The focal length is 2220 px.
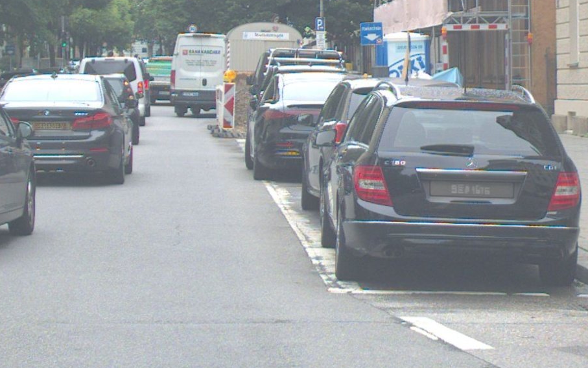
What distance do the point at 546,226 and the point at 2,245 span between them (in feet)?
14.8

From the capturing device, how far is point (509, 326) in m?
13.4

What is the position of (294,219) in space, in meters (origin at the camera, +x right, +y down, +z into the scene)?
(0.00, 0.35, 22.40)

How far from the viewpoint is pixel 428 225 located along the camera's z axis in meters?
15.4

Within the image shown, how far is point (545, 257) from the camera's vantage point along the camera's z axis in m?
15.7

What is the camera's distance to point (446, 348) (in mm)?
12362

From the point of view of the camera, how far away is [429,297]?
15326 mm

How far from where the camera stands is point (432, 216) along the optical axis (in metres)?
15.5

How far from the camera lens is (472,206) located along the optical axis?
1553cm

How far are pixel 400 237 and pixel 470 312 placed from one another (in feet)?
4.43

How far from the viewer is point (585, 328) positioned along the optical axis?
13388 mm

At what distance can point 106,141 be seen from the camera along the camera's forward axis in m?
28.2

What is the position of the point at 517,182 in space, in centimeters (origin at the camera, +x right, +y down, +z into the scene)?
(156, -1, 1546)

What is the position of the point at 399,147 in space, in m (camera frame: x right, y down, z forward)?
(0.74, -0.25, 15.54)
